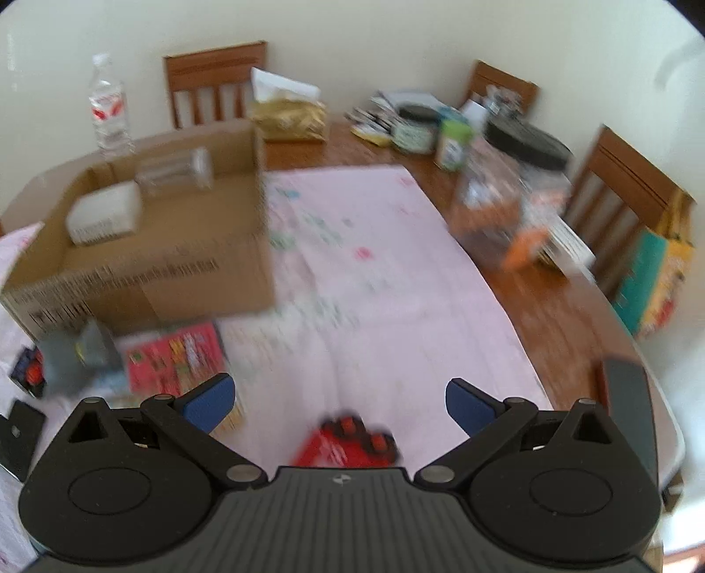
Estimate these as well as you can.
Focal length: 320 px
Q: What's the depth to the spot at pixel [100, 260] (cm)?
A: 27.5 cm
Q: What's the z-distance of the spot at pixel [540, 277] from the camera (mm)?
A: 321 mm
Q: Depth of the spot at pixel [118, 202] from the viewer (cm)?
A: 28.1 cm
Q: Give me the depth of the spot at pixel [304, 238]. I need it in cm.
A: 33.0 cm
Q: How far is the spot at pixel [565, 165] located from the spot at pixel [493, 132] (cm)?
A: 7.5 cm
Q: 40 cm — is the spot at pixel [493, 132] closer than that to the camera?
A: yes
